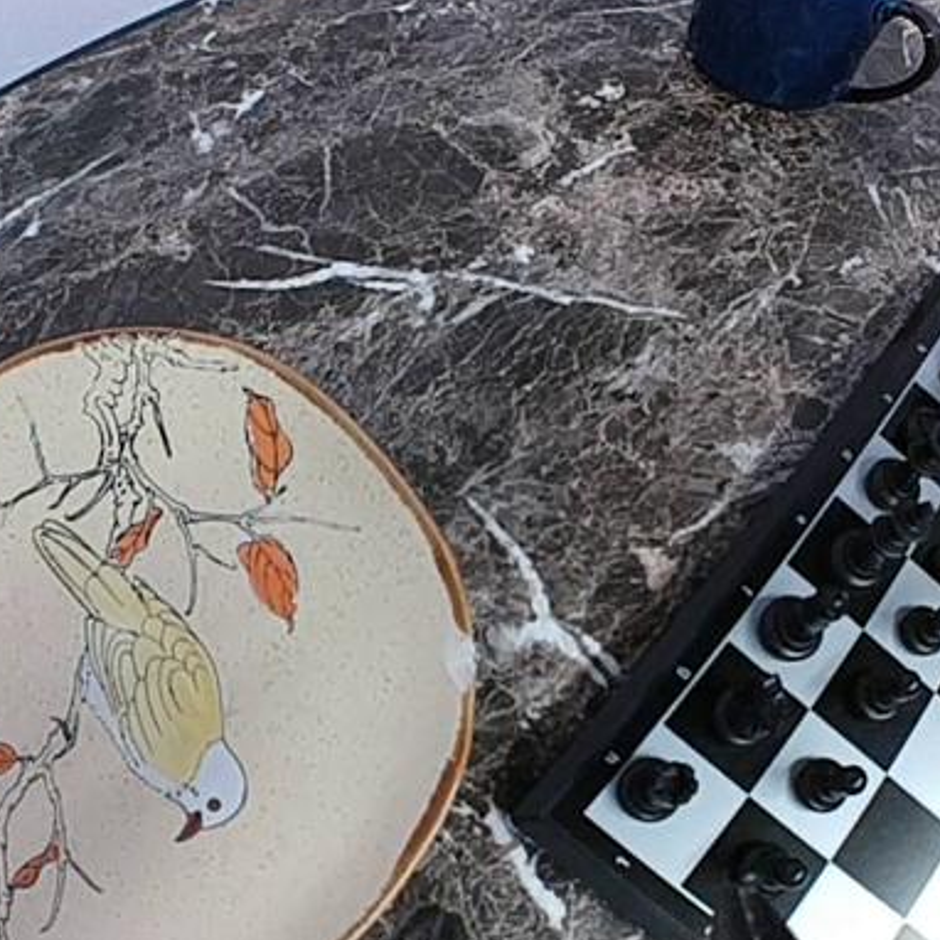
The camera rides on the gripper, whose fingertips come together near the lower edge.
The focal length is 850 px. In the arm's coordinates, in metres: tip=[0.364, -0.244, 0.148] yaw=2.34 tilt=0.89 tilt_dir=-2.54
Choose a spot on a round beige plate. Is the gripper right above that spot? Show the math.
Round beige plate: pixel (141, 631)
Spot straight below the gripper: (493, 902)
Error right in the picture ≈ -0.102 m
Error up in the picture ≈ 0.067 m
Picture right, in the arm's axes = (cos(yaw), sin(yaw)) = (cos(2.34), sin(2.34)) = (-0.696, 0.718)
Picture up, in the arm's axes = (-sin(yaw), cos(yaw)) = (-0.718, -0.696)
Move = error right · picture right + error up · picture up = -0.102 · (-0.696, 0.718) + 0.067 · (-0.718, -0.696) = (0.023, -0.120) m
Goal = tip + move = (0.364, -0.244) + (0.023, -0.120) = (0.387, -0.364) m
Distance to move = √(0.023² + (-0.120)²) = 0.122 m
Lined up (within 0.02 m)? 0.122 ≥ 0.02, so no
